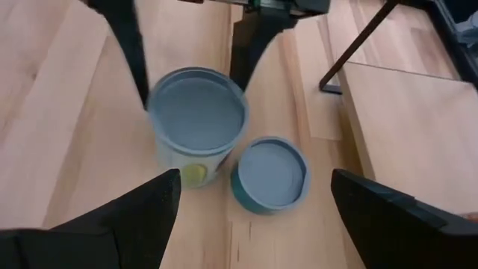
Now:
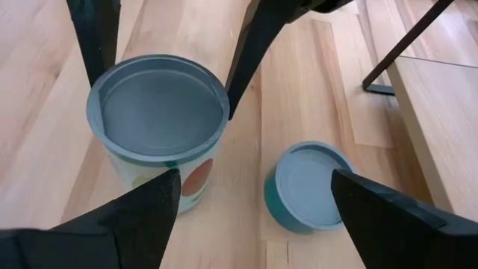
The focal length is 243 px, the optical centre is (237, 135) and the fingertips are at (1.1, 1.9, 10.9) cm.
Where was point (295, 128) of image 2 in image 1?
[257, 124]
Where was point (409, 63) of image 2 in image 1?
[355, 68]
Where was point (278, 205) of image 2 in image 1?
[242, 191]
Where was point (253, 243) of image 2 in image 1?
[221, 224]
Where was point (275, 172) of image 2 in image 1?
[238, 164]
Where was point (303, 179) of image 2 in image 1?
[263, 169]
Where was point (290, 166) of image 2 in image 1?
[251, 158]
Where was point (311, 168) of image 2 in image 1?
[270, 160]
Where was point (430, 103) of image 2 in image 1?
[369, 103]
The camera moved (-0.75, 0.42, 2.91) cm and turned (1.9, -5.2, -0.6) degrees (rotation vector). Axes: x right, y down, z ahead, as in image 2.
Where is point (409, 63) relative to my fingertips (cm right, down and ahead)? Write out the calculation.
In image 1: (355, 68)
Lens distortion: small
With the camera's turn undone = (355, 68) rotated by (-1.9, 5.2, 0.6) degrees = (383, 75)
Parallax in x = 383 - 409 = -26 px
Pixels from centre = 383 - 237 = 146 px
Depth = (focal length × move right - pixels from centre × move ahead) / parallax = (243 × (-0.75) - 146 × 2.91) / (-26) = (-182.25 - 424.86) / (-26) = -607.11 / (-26) = 23.4 cm
Right of the camera ≈ 16.9 cm
Down from the camera ≈ -7.1 cm
Offset = (right, down, depth) - fingertips = (16.9, -7.1, 23.4) - (1.1, 1.9, 10.9) = (15.8, -9.0, 12.5) cm
Would the fingertips close on that exact spot? no
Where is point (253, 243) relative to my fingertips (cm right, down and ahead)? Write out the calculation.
In image 1: (221, 224)
Lens distortion: small
With the camera's turn undone = (221, 224) rotated by (-1.9, 5.2, 0.6) degrees = (242, 233)
Parallax in x = 242 - 253 = -11 px
Pixels from centre = 242 - 237 = 5 px
Depth = (focal length × move right - pixels from centre × move ahead) / parallax = (243 × (-0.75) - 5 × 2.91) / (-11) = (-182.25 - 14.55) / (-11) = -196.8 / (-11) = 17.9 cm
Right of the camera = (x - centre x) × depth / focal length = (253 - 237) × 17.9 / 243 = 1.2 cm
Down from the camera = (y - centre y) × depth / focal length = (243 - 135) × 17.9 / 243 = 8.0 cm
Offset = (right, down, depth) - fingertips = (1.2, 8.0, 17.9) - (1.1, 1.9, 10.9) = (0.1, 6.1, 7.0) cm
Would the fingertips close on that exact spot? no
